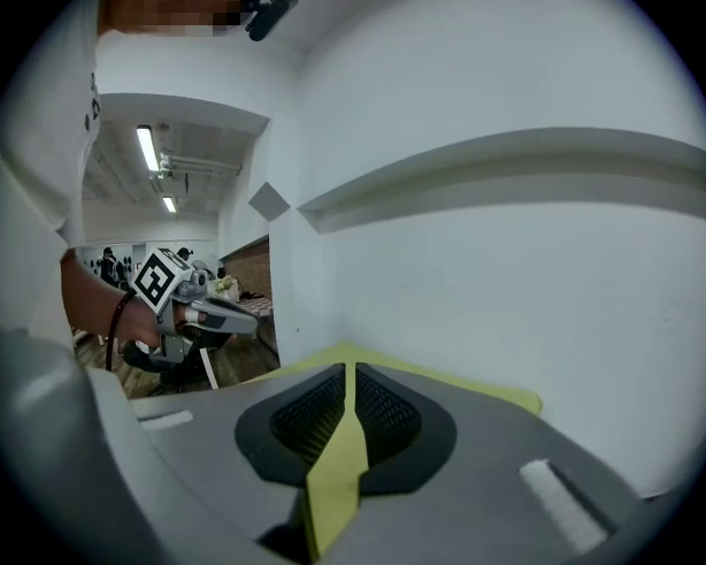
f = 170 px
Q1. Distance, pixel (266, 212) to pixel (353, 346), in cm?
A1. 104.6 centimetres.

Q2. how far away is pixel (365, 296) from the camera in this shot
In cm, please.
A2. 85.0 centimetres.

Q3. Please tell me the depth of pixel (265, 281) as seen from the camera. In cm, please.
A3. 197.2 centimetres.

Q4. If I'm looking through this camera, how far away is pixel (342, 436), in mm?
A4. 320 millimetres.

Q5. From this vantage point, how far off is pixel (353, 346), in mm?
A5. 766 millimetres.

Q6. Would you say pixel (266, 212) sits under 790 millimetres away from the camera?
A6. No.

